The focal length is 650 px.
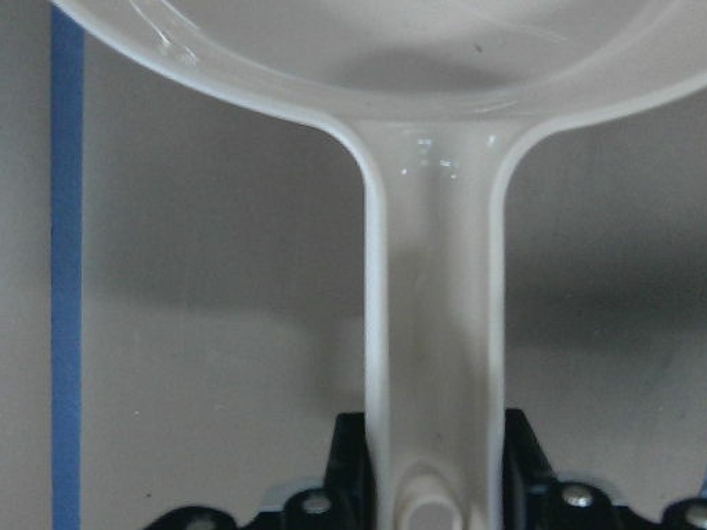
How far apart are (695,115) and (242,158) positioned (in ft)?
0.48

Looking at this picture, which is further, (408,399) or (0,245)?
(0,245)

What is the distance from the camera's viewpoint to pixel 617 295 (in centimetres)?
21.9

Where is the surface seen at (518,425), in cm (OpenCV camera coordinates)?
(3.6, 3.5, 14.0)

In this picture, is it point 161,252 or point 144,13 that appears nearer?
point 144,13

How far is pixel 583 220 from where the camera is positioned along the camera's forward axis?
8.42 inches

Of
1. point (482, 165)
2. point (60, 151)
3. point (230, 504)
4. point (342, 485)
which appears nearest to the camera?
point (342, 485)

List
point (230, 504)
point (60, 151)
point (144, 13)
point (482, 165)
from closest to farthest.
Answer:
1. point (482, 165)
2. point (144, 13)
3. point (60, 151)
4. point (230, 504)

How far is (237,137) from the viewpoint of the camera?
209mm

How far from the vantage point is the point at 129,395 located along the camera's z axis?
0.742ft

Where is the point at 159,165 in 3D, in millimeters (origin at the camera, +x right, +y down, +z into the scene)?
(-62, -32, 210)

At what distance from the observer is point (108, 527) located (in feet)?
0.78

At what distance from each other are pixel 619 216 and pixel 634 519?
13.2 cm

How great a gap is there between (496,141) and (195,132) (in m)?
0.10

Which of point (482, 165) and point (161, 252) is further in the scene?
point (161, 252)

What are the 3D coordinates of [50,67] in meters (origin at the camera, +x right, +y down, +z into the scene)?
(-0.093, -0.061, 0.205)

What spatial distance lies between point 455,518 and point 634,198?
0.12 m

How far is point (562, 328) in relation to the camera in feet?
0.73

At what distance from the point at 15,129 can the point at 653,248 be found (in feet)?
0.69

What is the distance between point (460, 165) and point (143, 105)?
108 mm

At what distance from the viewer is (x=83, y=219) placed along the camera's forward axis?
0.21 meters

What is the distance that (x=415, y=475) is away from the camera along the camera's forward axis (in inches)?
6.02

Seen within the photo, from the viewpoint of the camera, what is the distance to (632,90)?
0.636 feet
